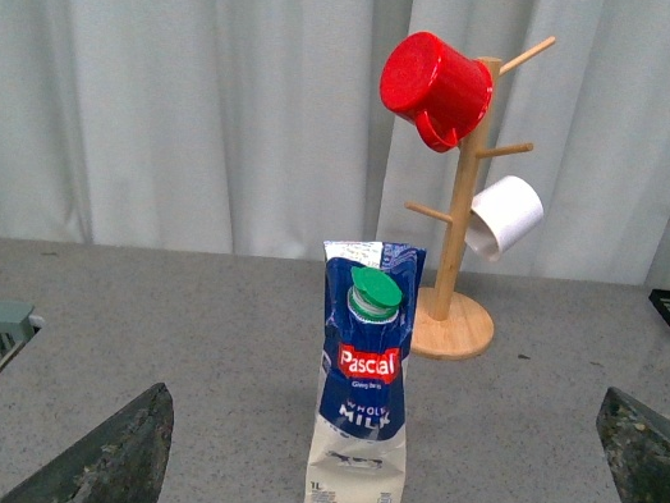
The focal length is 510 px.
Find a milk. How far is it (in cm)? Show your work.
Position in the image: (362, 393)
Edges: (319, 373), (404, 380)
Size in the image = √((404 - 319)² + (380 - 373)²) = 85 px
Actual size ≈ 5.3 cm
Depth = focal length × actual size / size in the image = 510 × 5.3 / 85 = 31.8 cm
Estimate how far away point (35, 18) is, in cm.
58.9
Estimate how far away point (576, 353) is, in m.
0.58
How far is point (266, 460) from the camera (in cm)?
43.0
